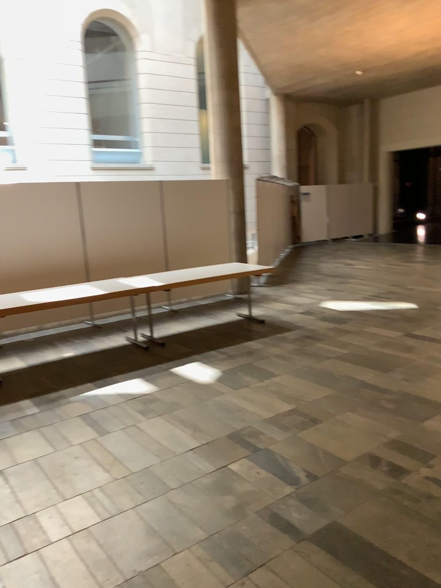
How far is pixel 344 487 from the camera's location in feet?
8.67

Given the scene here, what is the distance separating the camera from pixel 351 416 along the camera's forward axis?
348 cm

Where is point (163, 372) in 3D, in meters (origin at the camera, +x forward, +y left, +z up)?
(4.68, 0.54, -0.81)

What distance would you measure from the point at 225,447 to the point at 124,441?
71 cm

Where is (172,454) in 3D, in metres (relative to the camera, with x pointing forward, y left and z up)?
(3.10, 0.30, -1.06)

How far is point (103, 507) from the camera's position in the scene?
2.59 m

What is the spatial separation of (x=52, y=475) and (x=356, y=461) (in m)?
1.81

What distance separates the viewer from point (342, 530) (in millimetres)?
2303

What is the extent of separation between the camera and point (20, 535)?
241 centimetres

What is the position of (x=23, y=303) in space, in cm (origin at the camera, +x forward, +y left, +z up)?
(463, 187, -15)

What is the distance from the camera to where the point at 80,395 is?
165 inches

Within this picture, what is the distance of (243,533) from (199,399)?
5.44ft

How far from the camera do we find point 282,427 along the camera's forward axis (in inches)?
133

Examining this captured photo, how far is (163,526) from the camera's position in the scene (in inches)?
95.1

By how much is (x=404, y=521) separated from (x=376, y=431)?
91 centimetres

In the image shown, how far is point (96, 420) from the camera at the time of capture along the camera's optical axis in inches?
145
